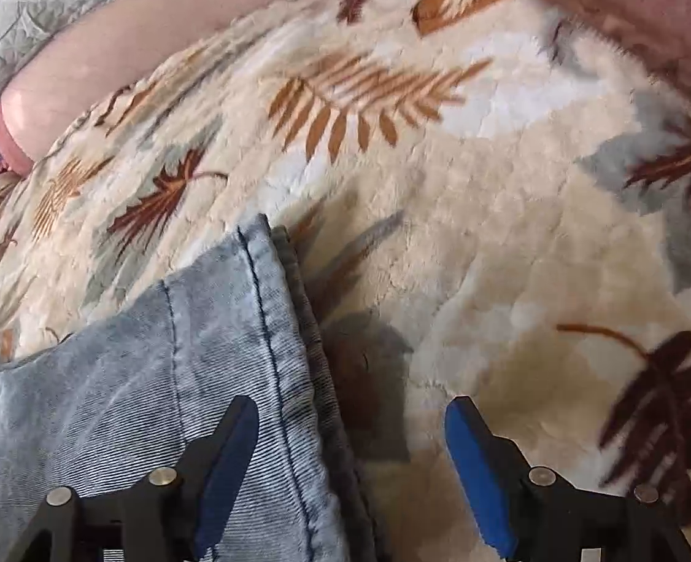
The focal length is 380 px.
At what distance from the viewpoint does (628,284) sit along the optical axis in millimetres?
124

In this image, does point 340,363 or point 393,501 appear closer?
point 393,501

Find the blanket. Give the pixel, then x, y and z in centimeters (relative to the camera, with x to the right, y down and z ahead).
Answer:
[526, 237], at (7.9, -2.0, 15.1)

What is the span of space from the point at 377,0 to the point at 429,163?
0.942 ft

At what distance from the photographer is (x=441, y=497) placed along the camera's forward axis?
0.371ft

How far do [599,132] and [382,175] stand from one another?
5.12 inches

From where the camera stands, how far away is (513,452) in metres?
0.080

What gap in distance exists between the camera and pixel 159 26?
432mm

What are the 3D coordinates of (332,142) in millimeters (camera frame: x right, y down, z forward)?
(-8, -86, 223)

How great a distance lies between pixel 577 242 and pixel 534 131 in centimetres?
7.7

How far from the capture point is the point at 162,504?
60 mm

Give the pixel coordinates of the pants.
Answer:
(218, 422)

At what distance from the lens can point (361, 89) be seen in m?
0.245

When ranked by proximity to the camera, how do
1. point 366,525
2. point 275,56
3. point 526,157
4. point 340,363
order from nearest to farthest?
point 366,525, point 340,363, point 526,157, point 275,56

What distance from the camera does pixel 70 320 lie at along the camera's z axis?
23.7 cm

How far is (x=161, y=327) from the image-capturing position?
17.1cm

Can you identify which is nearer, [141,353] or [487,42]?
[141,353]

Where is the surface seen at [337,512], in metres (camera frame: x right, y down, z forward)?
(-0.003, 0.073, 0.103)

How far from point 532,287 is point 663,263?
0.217ft
